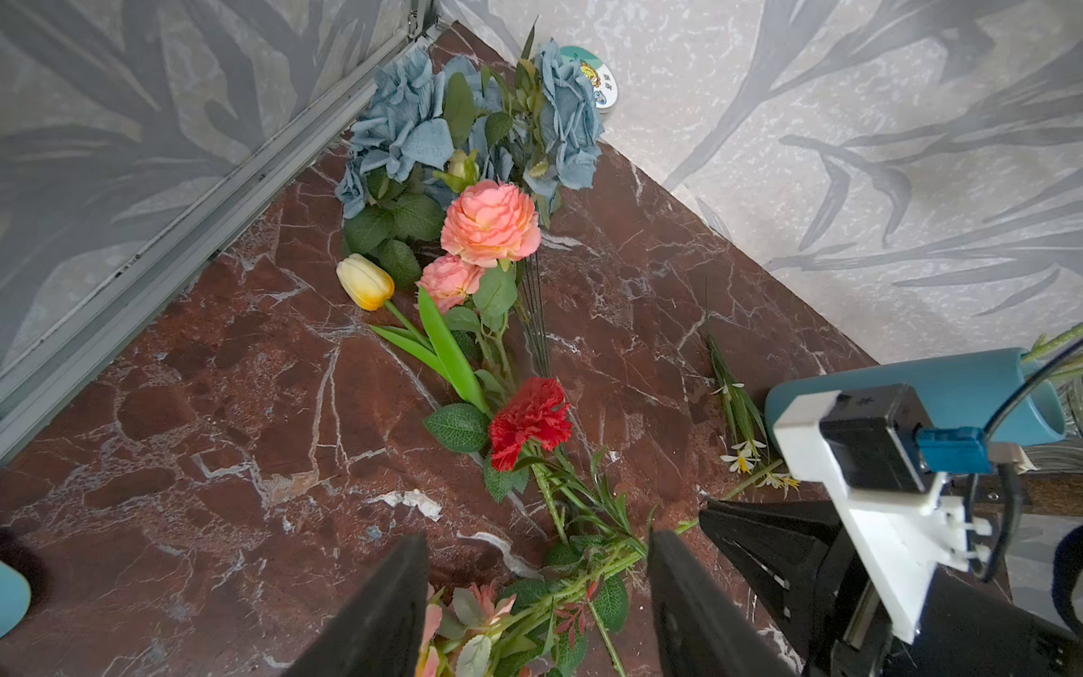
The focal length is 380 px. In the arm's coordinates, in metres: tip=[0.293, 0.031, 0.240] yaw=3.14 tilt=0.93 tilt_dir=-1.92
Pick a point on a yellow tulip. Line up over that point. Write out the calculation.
Yellow tulip: pixel (366, 283)
Spot straight below the gripper: (415, 518)
Gap right in the picture ≈ -0.059 m
Gap up in the picture ≈ 0.160 m
Picture right, in the arm's axes = (cos(yaw), sin(yaw)) = (cos(3.14), sin(3.14)) = (-1.000, 0.002)
Picture up, in the arm's axes = (-sin(yaw), cos(yaw)) = (-0.002, -1.000)
Move = gap right × picture right + gap up × picture up = -0.059 × (-1.000, 0.002) + 0.160 × (-0.002, -1.000) = (0.059, -0.160) m
New position = tip + move = (0.293, 0.031) + (0.059, -0.160) = (0.352, -0.129) m
Distance to move = √(0.059² + (-0.160)²) = 0.171 m
Lined up already (within 0.02 m)? 0.171 ≥ 0.02, so no
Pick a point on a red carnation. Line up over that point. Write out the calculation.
Red carnation: pixel (532, 417)
Spot straight below the gripper: (415, 518)
Gap right in the picture ≈ 0.063 m
Gap up in the picture ≈ 0.063 m
Picture right, in the arm's axes = (cos(yaw), sin(yaw)) = (cos(3.14), sin(3.14)) = (-1.000, 0.002)
Picture up, in the arm's axes = (-sin(yaw), cos(yaw)) = (-0.002, -1.000)
Move = gap right × picture right + gap up × picture up = 0.063 × (-1.000, 0.002) + 0.063 × (-0.002, -1.000) = (-0.063, -0.063) m
New position = tip + move = (0.293, 0.031) + (-0.063, -0.063) = (0.230, -0.032) m
Distance to move = √((-0.063)² + (-0.063)²) = 0.089 m
Lined up already (within 0.02 m)? 0.089 ≥ 0.02, so no
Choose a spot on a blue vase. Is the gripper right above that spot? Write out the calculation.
Blue vase: pixel (960, 384)
Spot straight below the gripper: (415, 518)
Gap right in the picture ≈ 0.417 m
Gap up in the picture ≈ 0.096 m
Picture right, in the arm's axes = (cos(yaw), sin(yaw)) = (cos(3.14), sin(3.14)) = (-1.000, 0.002)
Picture up, in the arm's axes = (-sin(yaw), cos(yaw)) = (-0.002, -1.000)
Move = gap right × picture right + gap up × picture up = 0.417 × (-1.000, 0.002) + 0.096 × (-0.002, -1.000) = (-0.417, -0.095) m
New position = tip + move = (0.293, 0.031) + (-0.417, -0.095) = (-0.124, -0.064) m
Distance to move = √((-0.417)² + (-0.095)²) = 0.428 m
Lined up (within 0.02 m)? 0.428 ≥ 0.02, so no
